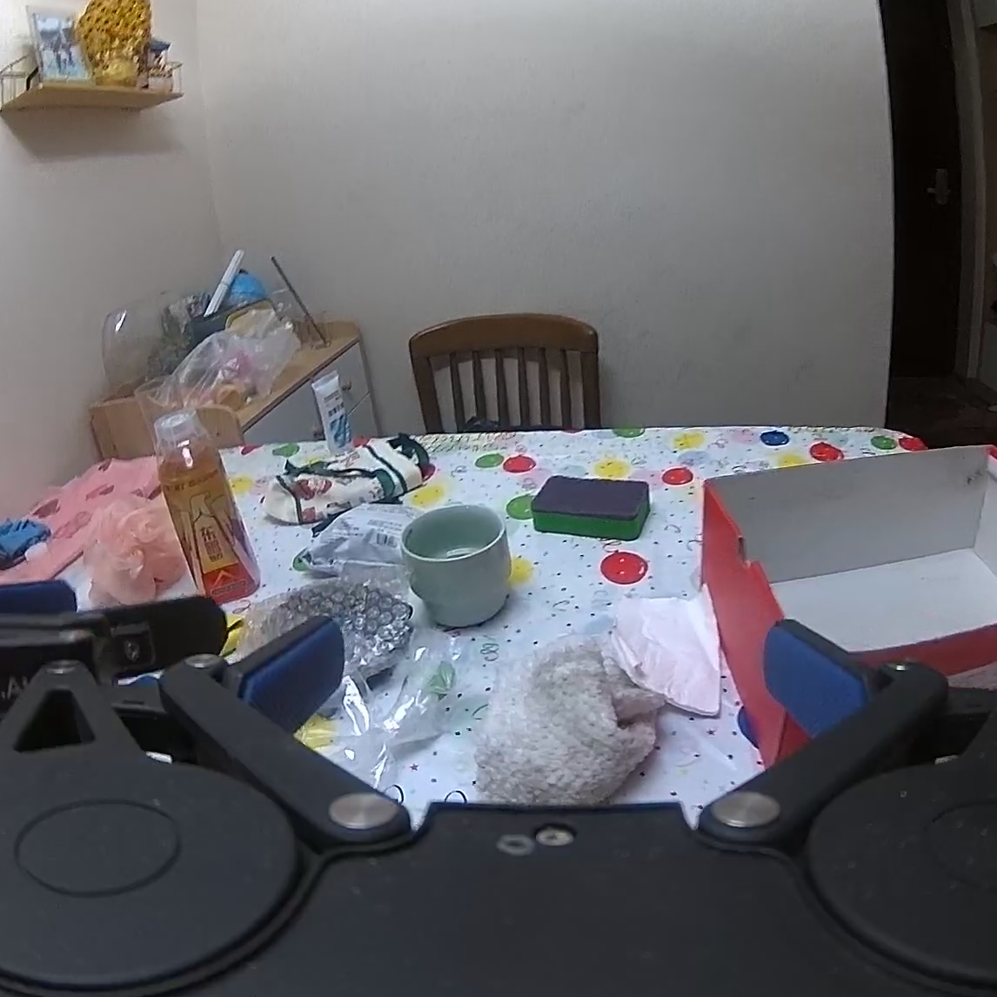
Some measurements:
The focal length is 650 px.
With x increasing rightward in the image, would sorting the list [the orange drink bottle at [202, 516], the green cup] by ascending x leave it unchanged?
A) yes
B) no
A) yes
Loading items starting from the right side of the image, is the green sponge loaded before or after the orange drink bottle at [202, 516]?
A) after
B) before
B) before
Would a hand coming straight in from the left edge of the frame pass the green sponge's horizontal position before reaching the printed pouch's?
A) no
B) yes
A) no
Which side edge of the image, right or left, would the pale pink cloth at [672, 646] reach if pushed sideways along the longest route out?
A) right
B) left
B) left
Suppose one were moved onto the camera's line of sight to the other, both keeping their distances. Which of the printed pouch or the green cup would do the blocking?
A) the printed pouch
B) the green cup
B) the green cup
